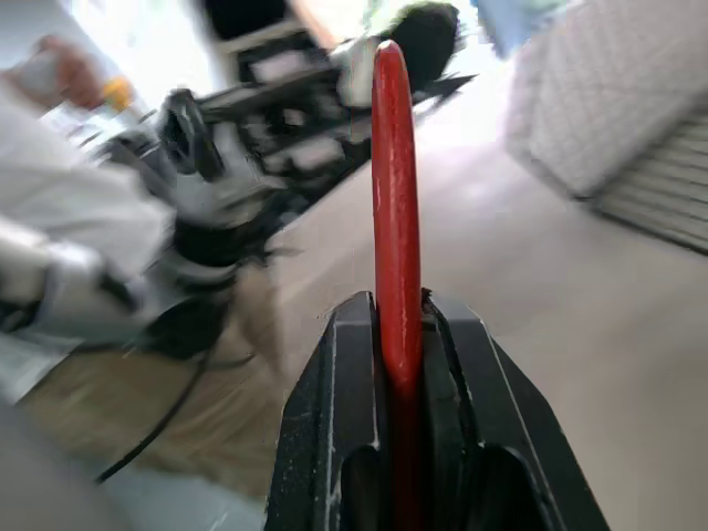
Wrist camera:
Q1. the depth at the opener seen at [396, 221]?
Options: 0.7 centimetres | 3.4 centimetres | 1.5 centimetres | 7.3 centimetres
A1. 7.3 centimetres

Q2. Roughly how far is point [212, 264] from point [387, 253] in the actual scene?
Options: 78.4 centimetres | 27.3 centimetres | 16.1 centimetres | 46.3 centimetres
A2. 27.3 centimetres

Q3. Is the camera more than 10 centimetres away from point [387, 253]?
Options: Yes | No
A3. No

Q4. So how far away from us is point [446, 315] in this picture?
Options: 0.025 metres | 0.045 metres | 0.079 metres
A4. 0.079 metres

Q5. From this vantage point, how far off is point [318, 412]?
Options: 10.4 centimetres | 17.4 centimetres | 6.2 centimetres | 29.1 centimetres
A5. 6.2 centimetres

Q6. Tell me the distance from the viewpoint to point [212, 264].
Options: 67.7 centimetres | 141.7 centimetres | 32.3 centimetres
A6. 32.3 centimetres

